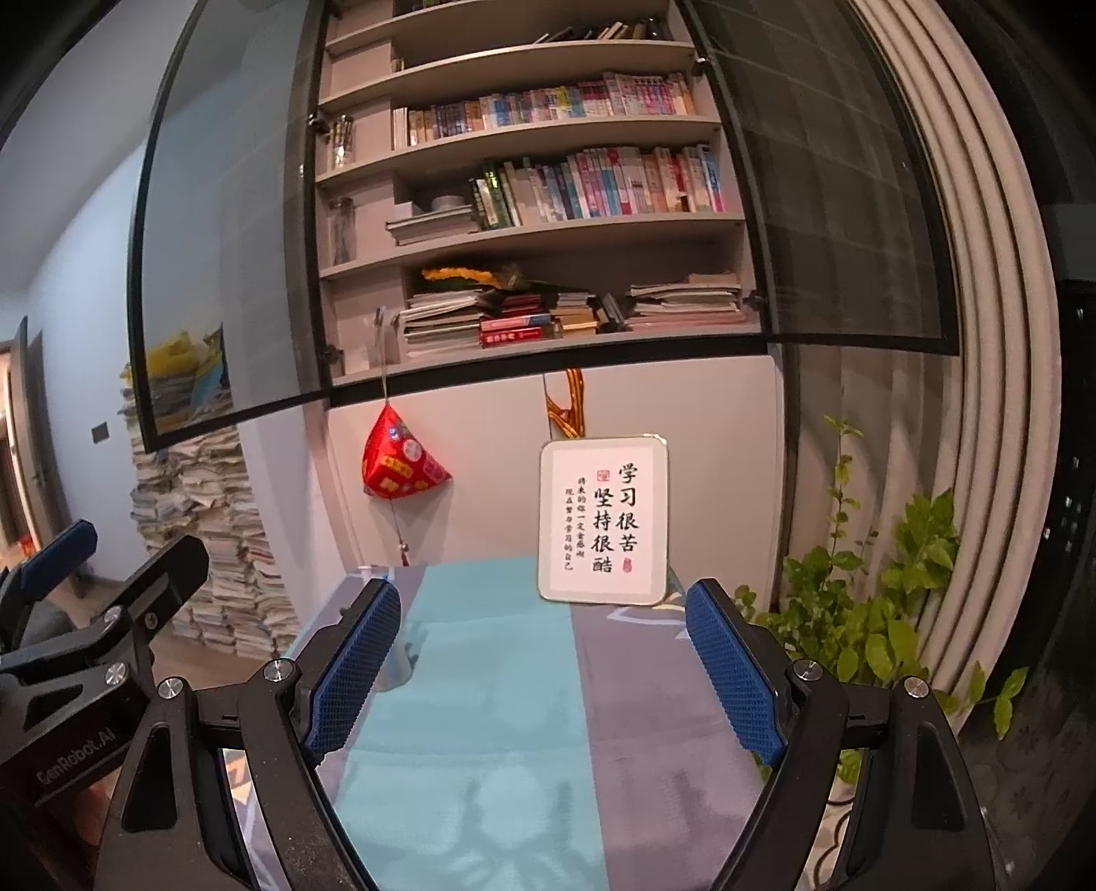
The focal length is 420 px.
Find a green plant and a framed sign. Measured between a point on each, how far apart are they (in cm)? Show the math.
Green plant: pixel (865, 641), depth ≈ 49.8 cm
Framed sign: pixel (603, 490), depth ≈ 60.1 cm
Difference across the image ≈ 50.6 cm
Depth difference = 60.1 − 49.8 = 10.3 cm
Distance = √(difference across the image² + depth difference²) = √(50.6² + 10.3²) = 51.6 cm
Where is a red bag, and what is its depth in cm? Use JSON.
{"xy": [397, 468], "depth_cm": 79.1}
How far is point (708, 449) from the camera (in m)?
0.884
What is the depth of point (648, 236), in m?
0.900
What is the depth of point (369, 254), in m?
0.875
